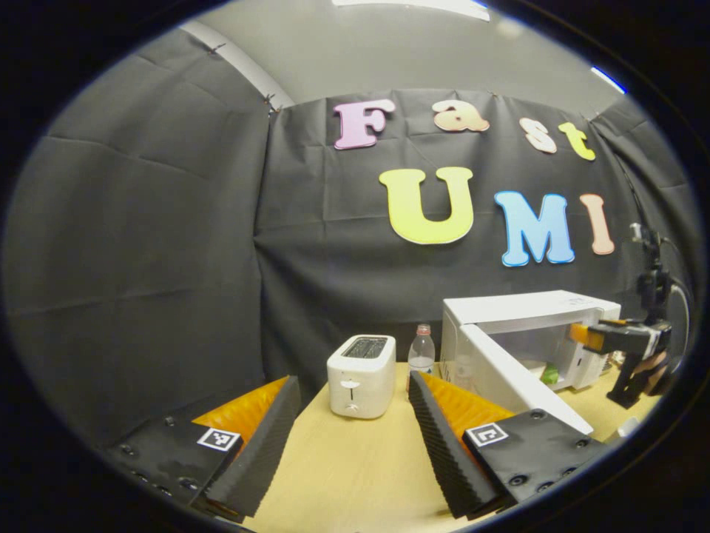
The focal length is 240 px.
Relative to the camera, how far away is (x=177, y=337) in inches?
19.53

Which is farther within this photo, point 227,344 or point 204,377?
point 227,344

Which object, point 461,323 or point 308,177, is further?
point 308,177

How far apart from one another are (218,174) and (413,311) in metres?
0.881

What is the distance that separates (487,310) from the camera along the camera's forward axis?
0.492 metres

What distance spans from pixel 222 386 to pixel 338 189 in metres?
0.914

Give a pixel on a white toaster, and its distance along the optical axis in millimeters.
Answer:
(361, 366), 443 millimeters

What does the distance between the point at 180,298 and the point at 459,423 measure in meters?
0.705

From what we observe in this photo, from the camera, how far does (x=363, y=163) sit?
2.835ft

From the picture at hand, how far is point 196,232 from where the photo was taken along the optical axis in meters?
0.604

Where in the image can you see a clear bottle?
(421, 354)

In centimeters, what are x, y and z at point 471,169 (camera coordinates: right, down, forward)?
(45.9, -43.6, 77.8)

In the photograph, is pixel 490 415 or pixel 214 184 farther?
pixel 214 184

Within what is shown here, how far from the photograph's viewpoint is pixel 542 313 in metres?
0.384

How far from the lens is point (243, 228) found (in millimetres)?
800

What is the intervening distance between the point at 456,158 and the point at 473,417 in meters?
0.979

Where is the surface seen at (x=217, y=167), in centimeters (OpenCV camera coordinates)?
(-49.1, -40.8, 67.8)

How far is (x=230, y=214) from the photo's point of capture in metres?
0.741

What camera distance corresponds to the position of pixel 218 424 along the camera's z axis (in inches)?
2.79
